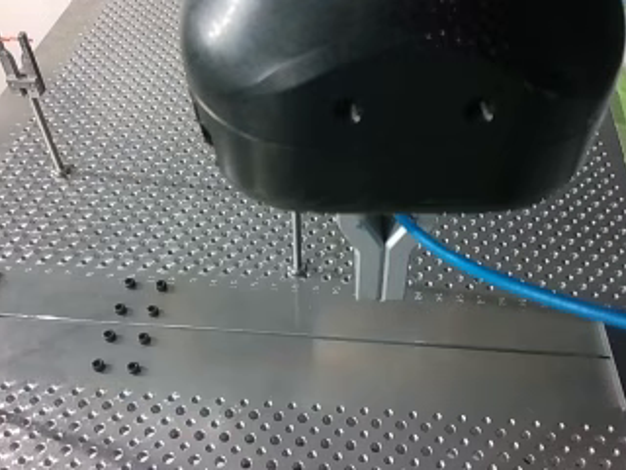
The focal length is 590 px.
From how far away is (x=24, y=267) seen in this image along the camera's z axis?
59.4 centimetres

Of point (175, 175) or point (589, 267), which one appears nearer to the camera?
point (589, 267)

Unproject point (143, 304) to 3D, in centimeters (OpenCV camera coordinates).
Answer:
(-15.8, 6.5, 56.3)

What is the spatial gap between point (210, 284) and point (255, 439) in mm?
166

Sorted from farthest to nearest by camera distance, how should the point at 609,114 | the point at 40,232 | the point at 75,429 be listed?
the point at 609,114, the point at 40,232, the point at 75,429

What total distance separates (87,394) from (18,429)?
0.055 metres

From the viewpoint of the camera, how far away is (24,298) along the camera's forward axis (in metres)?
0.568

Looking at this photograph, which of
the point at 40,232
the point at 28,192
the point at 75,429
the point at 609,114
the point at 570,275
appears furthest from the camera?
the point at 609,114

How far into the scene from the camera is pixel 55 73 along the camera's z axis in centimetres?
83.1

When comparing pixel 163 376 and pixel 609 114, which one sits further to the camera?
pixel 609 114

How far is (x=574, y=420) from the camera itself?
0.480m

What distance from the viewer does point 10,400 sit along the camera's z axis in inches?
19.52

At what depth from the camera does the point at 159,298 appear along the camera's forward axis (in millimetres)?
567

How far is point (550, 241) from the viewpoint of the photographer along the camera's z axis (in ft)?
2.022

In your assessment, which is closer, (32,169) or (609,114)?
(32,169)

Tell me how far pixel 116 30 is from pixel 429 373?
70.2 cm

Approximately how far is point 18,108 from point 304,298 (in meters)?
0.475

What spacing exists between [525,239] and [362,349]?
0.733 feet

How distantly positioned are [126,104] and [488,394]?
0.568 m

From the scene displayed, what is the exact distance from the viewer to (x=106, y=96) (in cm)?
79.2

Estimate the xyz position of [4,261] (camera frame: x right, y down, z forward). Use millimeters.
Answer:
(-303, 26, 599)

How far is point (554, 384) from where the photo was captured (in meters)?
0.502

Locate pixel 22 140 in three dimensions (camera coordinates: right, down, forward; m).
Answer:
(-0.347, -0.113, 0.733)
